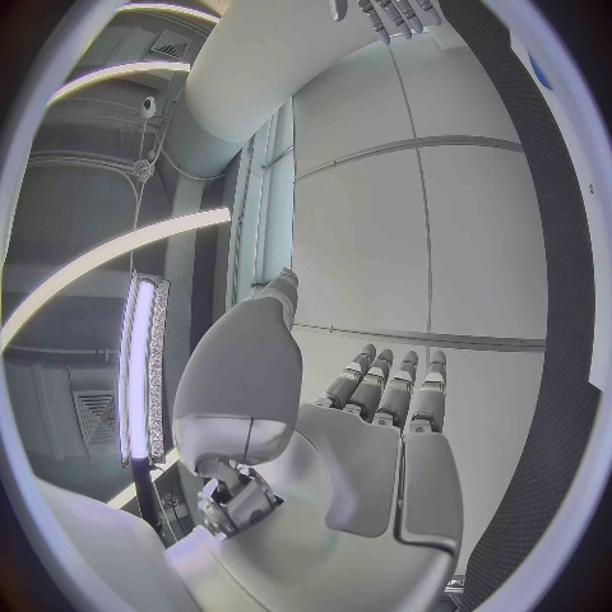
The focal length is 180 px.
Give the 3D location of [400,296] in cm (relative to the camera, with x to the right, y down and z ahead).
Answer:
(45.5, -4.6, 78.2)

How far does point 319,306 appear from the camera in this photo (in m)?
1.066

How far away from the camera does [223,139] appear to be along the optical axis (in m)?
1.172

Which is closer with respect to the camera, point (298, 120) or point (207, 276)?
point (298, 120)

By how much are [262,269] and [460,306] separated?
1.792 meters

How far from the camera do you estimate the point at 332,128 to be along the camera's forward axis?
937 millimetres

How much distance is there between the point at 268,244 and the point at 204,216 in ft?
2.304

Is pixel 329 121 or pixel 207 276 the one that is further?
pixel 207 276

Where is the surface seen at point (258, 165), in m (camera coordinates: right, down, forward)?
(-0.600, -1.363, 1.752)

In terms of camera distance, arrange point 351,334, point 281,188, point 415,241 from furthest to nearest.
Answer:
point 281,188 > point 351,334 > point 415,241

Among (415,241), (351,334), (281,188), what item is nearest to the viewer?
(415,241)

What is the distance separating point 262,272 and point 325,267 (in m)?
1.052

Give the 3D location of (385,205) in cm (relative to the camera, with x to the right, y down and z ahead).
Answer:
(40.9, -43.4, 80.7)

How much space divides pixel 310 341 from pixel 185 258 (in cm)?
184.3

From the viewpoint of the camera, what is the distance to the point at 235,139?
3.999 ft

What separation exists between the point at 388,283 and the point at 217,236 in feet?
6.029

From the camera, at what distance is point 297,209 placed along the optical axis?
3.769ft

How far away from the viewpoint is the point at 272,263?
1771 millimetres

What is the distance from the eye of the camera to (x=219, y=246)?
1.741 meters

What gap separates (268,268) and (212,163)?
1.106 m

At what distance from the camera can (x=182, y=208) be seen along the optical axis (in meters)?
1.647

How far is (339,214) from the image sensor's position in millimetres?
967

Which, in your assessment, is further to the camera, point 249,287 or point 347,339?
point 249,287
